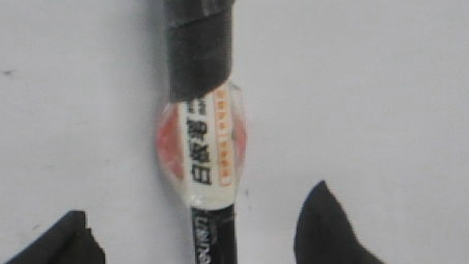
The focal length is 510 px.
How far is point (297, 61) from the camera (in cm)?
17.0
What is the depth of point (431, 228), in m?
0.195
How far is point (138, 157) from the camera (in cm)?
17.6
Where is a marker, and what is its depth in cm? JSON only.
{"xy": [201, 133], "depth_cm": 14.9}
